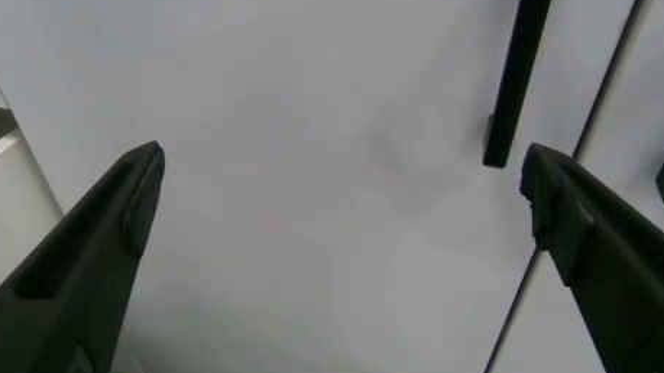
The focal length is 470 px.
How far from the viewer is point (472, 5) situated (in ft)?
0.677

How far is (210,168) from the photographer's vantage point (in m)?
0.326

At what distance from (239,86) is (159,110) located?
0.225 ft

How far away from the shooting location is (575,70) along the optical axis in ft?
0.695

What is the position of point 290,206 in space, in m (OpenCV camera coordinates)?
(-0.030, 0.013, 0.325)

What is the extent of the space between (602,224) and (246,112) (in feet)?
0.728

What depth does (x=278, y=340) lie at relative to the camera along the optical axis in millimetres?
454

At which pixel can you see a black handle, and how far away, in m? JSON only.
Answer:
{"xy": [518, 54], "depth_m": 0.189}

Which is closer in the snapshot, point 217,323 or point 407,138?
point 407,138

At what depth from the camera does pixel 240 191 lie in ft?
1.088

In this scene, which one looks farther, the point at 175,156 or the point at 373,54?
the point at 175,156

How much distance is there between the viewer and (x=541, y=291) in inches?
12.11

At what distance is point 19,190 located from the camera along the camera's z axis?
408 mm

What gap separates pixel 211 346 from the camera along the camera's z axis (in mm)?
509

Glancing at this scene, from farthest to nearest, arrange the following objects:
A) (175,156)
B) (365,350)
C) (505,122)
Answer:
1. (365,350)
2. (175,156)
3. (505,122)

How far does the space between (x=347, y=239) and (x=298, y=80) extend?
122 mm

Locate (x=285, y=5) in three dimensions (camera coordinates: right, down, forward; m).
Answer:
(-0.024, -0.091, 0.232)

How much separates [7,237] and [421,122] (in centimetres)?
37.9
